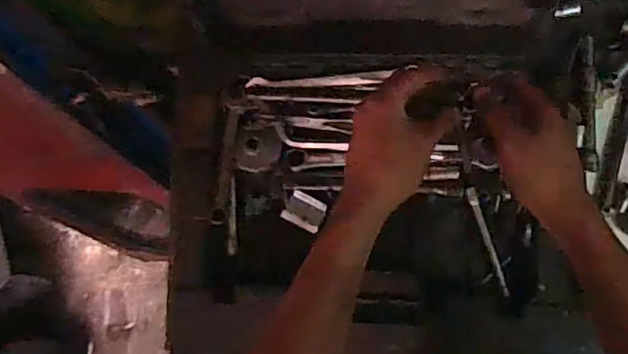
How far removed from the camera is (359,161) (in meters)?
0.483

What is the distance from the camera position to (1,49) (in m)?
0.713

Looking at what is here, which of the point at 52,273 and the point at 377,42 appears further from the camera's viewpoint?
the point at 52,273

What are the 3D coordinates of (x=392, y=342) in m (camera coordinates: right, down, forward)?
(0.100, 0.202, 0.748)

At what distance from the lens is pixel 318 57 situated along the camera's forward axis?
78.0 centimetres

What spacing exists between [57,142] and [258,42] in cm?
62.6

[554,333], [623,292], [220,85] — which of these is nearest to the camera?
[623,292]

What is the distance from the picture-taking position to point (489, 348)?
0.742m

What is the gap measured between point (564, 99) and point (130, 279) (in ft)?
4.218

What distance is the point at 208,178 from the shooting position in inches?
32.75

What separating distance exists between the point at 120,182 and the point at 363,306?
75.8cm

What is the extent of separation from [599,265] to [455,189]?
13.80 inches

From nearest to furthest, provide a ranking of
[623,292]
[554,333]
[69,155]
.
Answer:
[623,292] < [554,333] < [69,155]

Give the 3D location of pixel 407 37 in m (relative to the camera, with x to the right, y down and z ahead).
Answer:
(0.120, -0.177, 0.742)

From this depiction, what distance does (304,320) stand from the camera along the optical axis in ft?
1.481

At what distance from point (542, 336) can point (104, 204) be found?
3.114 feet

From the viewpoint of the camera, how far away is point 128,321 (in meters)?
1.668

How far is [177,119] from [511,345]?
0.533m

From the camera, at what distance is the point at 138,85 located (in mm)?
843

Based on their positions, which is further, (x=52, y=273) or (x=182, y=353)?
(x=52, y=273)

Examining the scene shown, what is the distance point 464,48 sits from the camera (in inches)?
28.83

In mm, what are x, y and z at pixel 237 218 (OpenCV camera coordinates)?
(-100, 54, 836)

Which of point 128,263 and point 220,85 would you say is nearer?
point 220,85
